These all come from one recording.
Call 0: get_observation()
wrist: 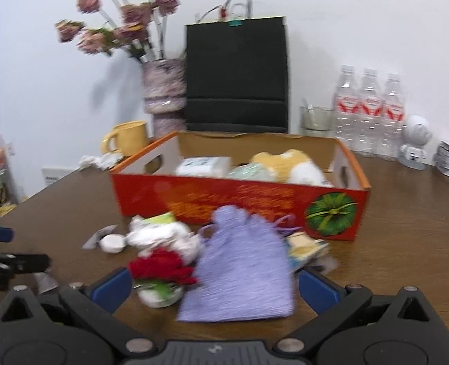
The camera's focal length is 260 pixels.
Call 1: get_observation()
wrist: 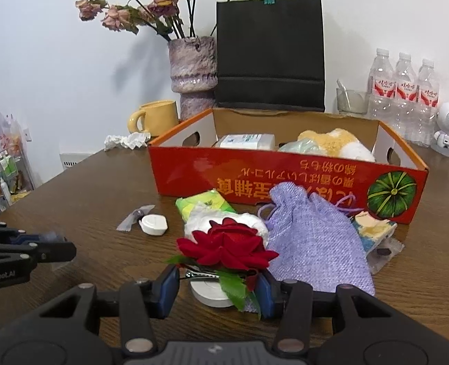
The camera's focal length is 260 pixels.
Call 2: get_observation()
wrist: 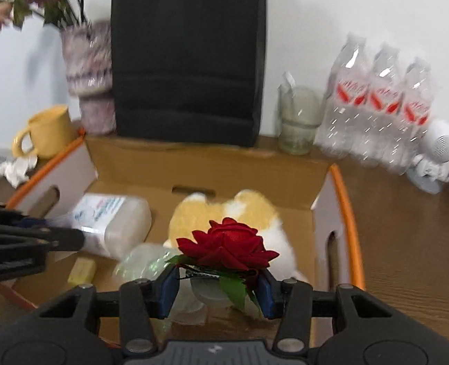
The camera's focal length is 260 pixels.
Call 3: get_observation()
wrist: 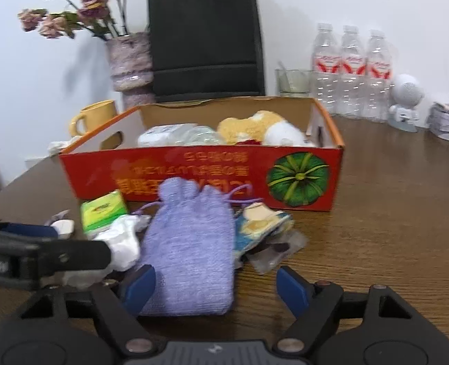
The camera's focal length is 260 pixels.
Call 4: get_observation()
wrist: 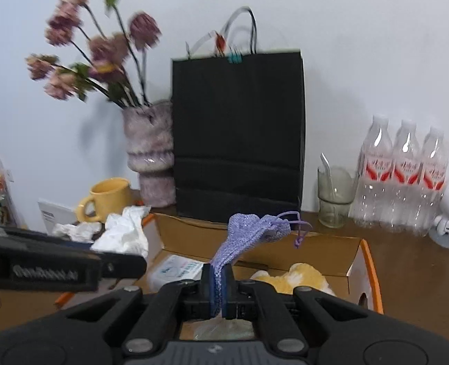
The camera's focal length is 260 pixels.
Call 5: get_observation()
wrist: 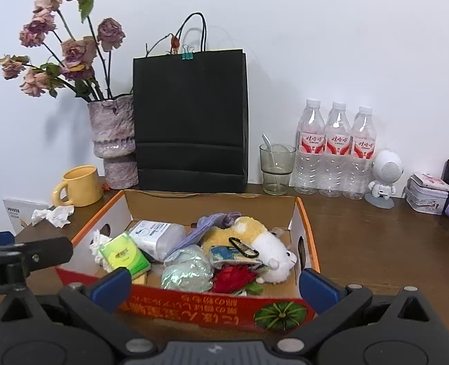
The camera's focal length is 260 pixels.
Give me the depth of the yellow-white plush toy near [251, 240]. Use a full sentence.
The depth of the yellow-white plush toy near [251, 240] is 364 mm.
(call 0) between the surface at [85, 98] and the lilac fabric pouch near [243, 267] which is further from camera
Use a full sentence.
Of the surface at [85, 98] and the lilac fabric pouch near [243, 267], the one with the larger depth is the surface at [85, 98].
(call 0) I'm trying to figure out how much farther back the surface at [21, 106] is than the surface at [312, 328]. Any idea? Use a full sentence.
From the camera, the surface at [21, 106] is more distant than the surface at [312, 328] by 986 mm.
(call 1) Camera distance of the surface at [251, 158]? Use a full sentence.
The surface at [251, 158] appears at a camera distance of 272 mm.
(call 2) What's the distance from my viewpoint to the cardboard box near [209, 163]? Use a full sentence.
The camera is separated from the cardboard box near [209, 163] by 309 mm.
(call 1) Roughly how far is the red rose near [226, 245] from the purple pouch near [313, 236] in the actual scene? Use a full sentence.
The segment joining the red rose near [226, 245] and the purple pouch near [313, 236] has a length of 98 mm.
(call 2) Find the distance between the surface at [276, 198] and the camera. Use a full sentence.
The range from the camera to the surface at [276, 198] is 316 mm.
